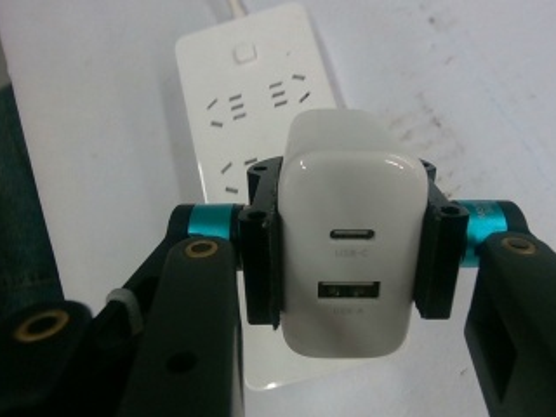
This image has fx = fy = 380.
Need the camera-distance difference: the strip seen at (261, 87) minus the white USB charger seen at (346, 247). Report lengths in inches. A rough figure will do.
Roughly 5 inches farther from the camera.
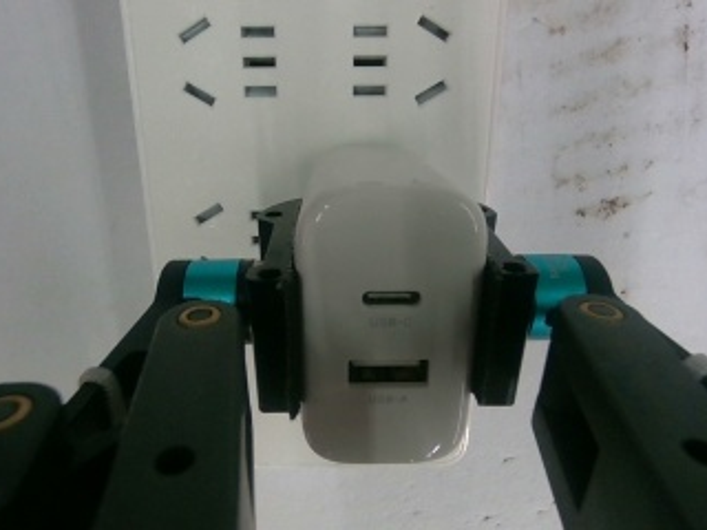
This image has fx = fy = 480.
Need the camera-distance difference: the point at (283, 171) minus the point at (330, 319). Report lengths in inches. A rough figure will do.
Roughly 1 inch farther from the camera.
